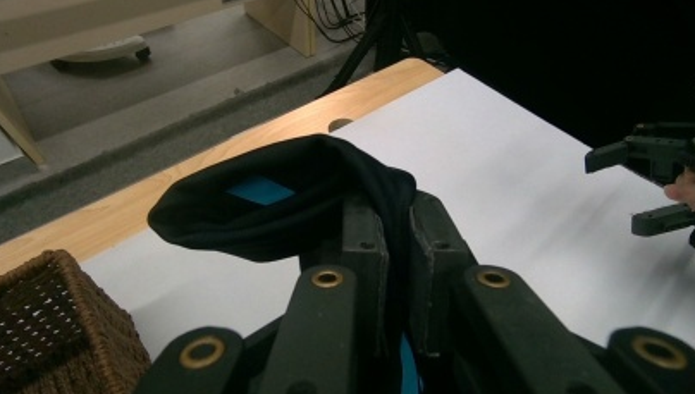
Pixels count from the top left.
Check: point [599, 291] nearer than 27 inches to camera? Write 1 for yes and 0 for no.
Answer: 1
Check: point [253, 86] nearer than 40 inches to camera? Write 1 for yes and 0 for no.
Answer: 0
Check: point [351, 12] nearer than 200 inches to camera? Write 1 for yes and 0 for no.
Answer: 1
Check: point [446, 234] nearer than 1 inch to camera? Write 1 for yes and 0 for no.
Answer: 0
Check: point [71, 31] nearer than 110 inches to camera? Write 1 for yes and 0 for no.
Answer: 1
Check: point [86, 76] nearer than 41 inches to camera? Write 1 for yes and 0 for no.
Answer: 0
